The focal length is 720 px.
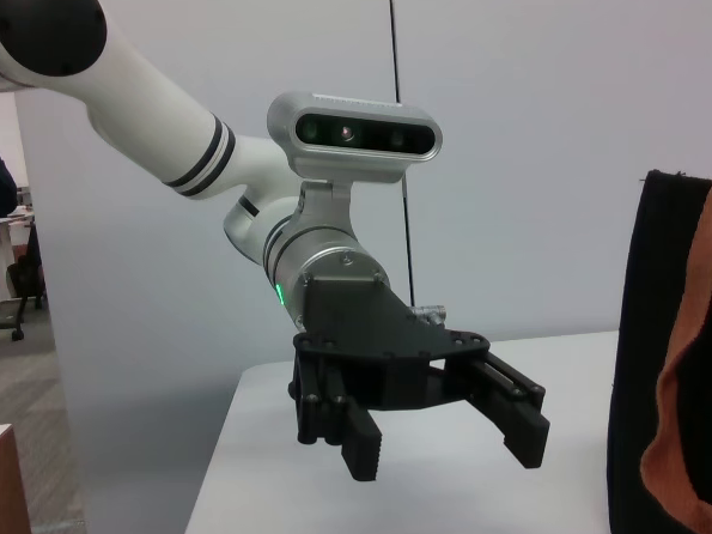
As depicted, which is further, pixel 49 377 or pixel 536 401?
pixel 49 377

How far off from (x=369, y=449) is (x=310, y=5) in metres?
0.589

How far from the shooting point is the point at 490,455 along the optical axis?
0.522 m

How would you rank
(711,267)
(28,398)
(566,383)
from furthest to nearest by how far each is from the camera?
(28,398), (566,383), (711,267)

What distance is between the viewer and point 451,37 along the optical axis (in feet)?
2.547

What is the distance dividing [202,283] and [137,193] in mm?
120

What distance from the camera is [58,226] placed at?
31.34 inches

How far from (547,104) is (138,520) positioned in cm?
66.1

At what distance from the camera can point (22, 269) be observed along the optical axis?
3482mm

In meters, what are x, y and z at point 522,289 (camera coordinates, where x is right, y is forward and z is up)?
(0.189, 0.819, -0.025)

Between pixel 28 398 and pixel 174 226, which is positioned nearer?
pixel 174 226

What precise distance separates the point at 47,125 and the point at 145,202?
0.127 m

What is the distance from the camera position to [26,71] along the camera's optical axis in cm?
39.6

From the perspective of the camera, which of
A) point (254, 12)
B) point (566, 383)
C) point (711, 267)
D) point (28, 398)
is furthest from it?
point (28, 398)

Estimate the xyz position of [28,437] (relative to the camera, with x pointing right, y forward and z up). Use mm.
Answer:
(-912, 2050, -475)

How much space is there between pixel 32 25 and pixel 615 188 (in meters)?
0.623

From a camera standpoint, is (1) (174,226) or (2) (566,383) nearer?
(2) (566,383)

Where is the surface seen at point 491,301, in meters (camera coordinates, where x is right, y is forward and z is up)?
(0.154, 0.820, -0.039)

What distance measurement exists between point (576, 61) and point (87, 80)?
546mm

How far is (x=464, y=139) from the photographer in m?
0.792

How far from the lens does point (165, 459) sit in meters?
0.842

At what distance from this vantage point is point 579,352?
2.472 ft

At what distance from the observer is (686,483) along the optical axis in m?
0.292
